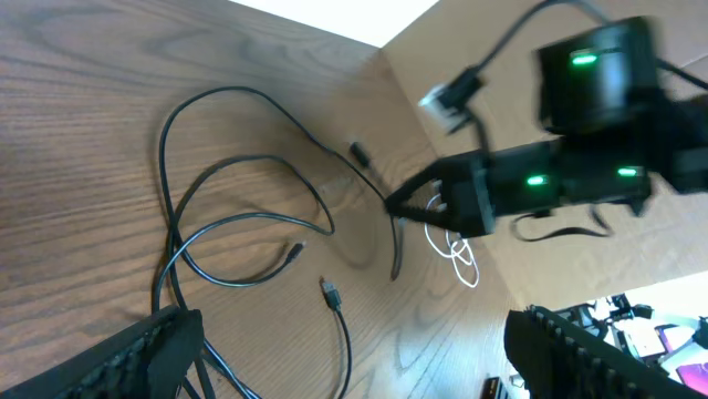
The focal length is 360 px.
what's the forward distance to the small plug seen at (330, 293) from the fingertips along the tool axis
(in centimeters)
25.5
Left or right: which way must the jaws travel to line up with the small plug seen at (330, 293)?
left
